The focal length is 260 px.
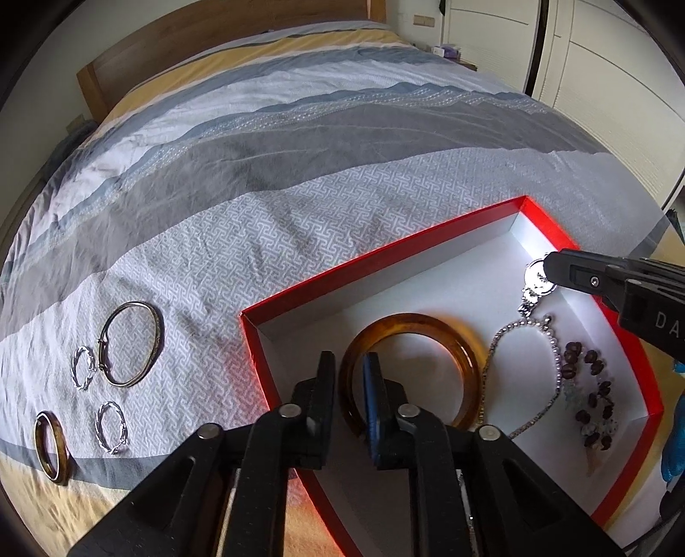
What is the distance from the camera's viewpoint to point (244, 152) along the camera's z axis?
0.244 metres

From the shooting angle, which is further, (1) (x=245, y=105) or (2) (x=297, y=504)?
(1) (x=245, y=105)

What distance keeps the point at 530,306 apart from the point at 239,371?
185 millimetres

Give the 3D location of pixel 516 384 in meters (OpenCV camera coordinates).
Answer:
(0.098, 0.054, 0.125)

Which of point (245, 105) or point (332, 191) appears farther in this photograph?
point (245, 105)

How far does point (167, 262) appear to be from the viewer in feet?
0.574

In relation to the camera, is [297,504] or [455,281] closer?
[297,504]

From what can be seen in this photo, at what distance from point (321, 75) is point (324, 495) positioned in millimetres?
654

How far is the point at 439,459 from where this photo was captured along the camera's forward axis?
0.057 m

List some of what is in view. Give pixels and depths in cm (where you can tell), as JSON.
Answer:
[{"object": "metal bangle", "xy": [130, 342]}, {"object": "dark bead string", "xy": [592, 398]}, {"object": "wooden headboard", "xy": [192, 38]}, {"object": "amber bangle", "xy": [464, 360]}, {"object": "silver chain necklace", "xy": [552, 342]}, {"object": "red box", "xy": [377, 261], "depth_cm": 13.2}]

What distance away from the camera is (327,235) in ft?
0.582

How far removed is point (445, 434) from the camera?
6.6 centimetres

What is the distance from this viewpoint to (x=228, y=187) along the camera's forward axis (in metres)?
0.210

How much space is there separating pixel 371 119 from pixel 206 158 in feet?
0.666

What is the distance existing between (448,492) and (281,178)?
9.38 inches

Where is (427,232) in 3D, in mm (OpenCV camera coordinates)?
(41, -32, 134)

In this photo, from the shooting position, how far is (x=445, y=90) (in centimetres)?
35.8

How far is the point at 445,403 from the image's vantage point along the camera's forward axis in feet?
0.403
